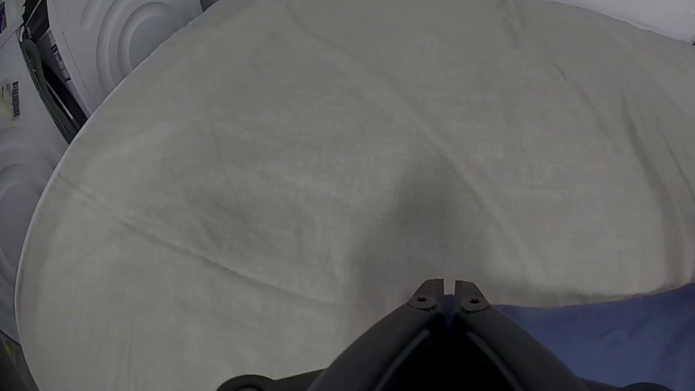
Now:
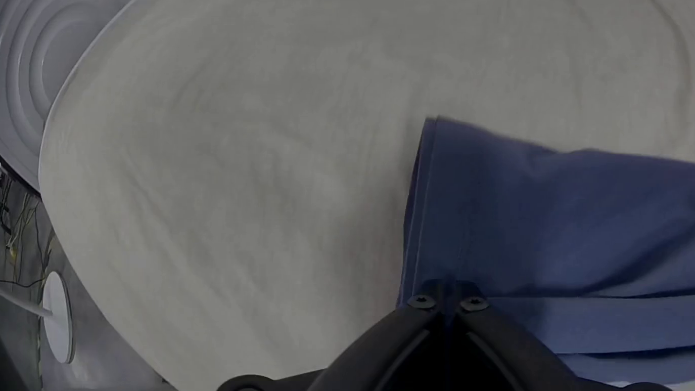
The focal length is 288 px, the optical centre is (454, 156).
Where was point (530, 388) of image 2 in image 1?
on the gripper
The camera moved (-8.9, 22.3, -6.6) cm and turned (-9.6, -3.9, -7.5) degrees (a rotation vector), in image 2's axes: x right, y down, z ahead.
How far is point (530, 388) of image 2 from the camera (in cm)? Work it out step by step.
Match in image 1: it moves with the camera, so can't triangulate
Depth by eye ≈ 4.8 cm
